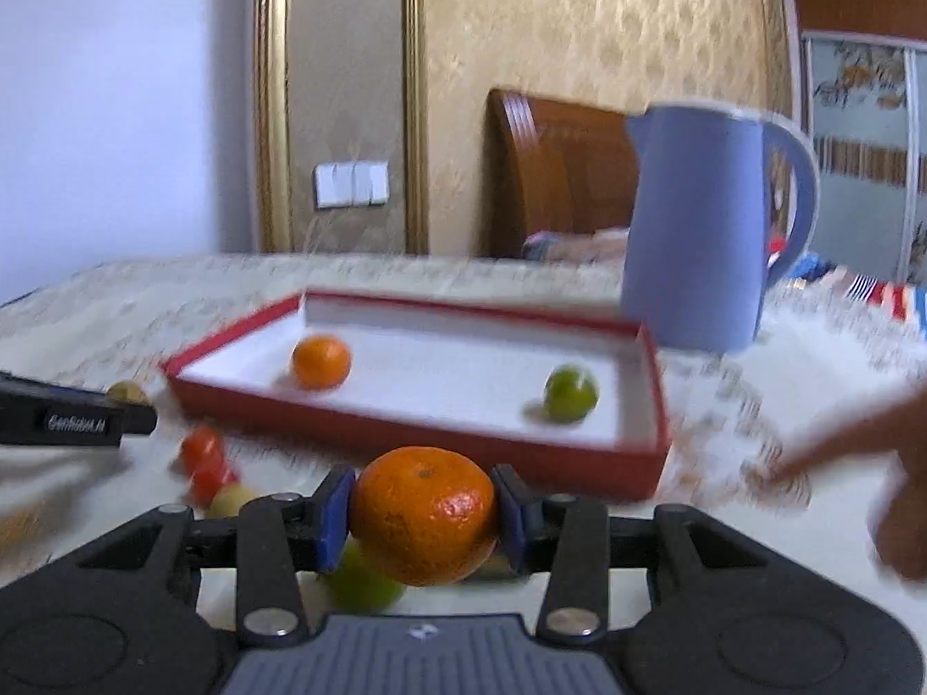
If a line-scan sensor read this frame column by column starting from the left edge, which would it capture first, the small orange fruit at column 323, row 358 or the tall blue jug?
the small orange fruit
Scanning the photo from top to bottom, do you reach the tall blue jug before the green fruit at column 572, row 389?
yes
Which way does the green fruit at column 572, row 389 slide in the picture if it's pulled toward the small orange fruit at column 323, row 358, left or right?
left
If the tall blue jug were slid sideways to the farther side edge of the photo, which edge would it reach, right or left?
left
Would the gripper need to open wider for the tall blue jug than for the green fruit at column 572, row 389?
yes
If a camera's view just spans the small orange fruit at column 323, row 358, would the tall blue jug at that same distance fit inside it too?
no
